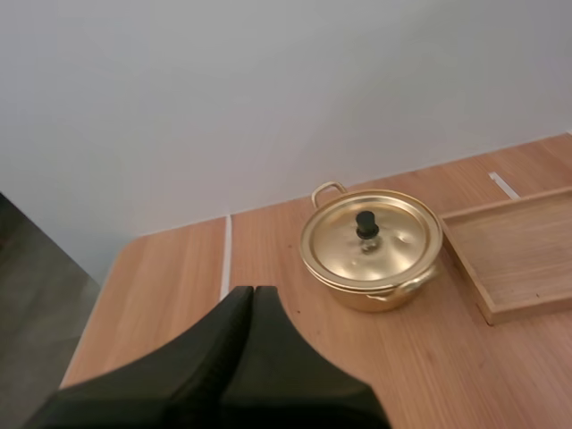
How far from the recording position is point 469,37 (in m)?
0.478

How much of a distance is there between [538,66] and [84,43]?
25.09 inches

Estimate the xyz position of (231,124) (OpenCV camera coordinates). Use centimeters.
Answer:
(-9.2, -13.6, 53.1)

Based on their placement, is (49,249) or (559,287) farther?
(49,249)

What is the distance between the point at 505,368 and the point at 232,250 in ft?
1.293

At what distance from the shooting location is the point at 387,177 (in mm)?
616

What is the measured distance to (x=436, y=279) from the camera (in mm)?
438

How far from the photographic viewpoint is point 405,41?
47.5 centimetres

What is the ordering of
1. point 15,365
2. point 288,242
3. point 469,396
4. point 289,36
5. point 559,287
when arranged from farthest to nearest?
point 15,365, point 288,242, point 289,36, point 559,287, point 469,396

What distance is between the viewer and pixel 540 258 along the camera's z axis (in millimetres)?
414

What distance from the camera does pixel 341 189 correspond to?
1.629ft

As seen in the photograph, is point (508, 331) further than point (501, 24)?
No

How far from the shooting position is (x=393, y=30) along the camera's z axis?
46.4cm

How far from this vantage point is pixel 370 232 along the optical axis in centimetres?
41.2

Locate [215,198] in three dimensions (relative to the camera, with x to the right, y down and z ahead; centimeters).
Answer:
(-13.6, -2.6, 61.9)

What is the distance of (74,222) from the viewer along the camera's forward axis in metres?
0.623

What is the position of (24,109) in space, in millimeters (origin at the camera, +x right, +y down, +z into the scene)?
(-378, -147, 485)

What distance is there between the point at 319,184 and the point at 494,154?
30.5 cm

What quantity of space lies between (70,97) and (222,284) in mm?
340

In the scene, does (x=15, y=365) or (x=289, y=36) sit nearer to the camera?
(x=289, y=36)

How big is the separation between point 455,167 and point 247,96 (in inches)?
14.41

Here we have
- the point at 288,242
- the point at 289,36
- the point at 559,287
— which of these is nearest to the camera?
the point at 559,287

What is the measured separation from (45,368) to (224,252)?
1230 mm
